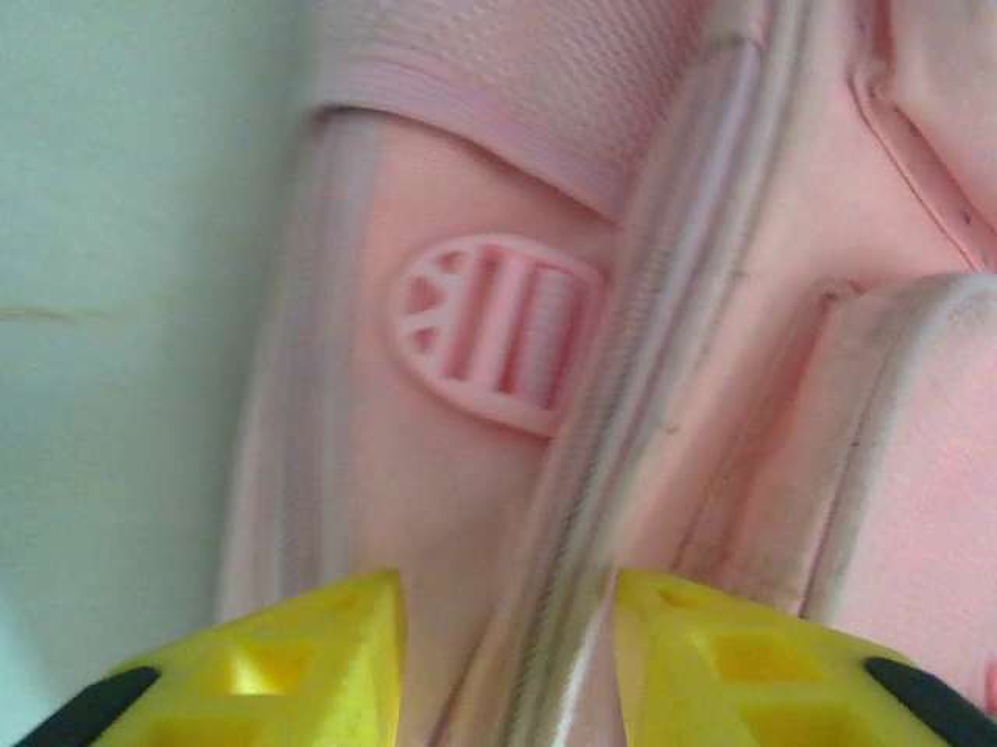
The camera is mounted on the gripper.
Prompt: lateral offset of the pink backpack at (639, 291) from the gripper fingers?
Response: right: 19 mm

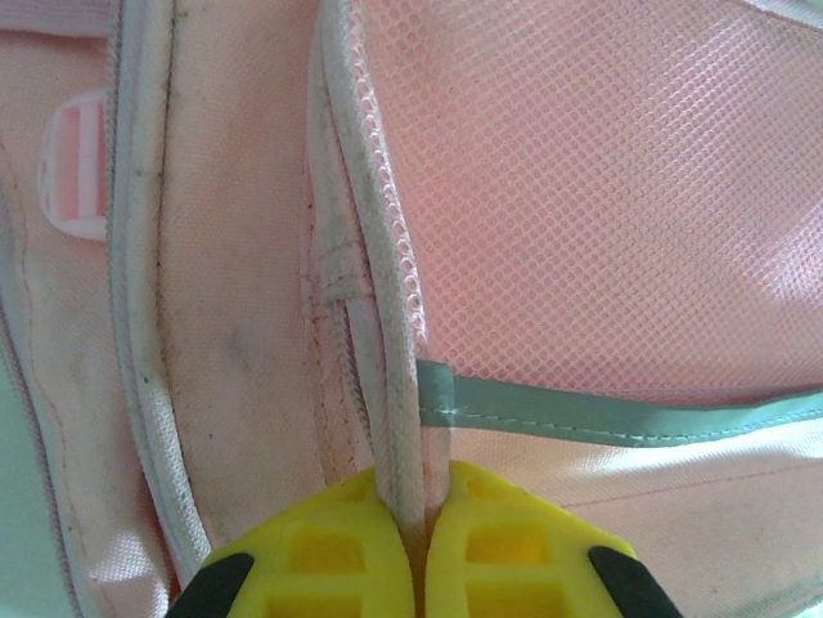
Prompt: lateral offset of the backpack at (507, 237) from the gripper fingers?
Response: right: 17 mm

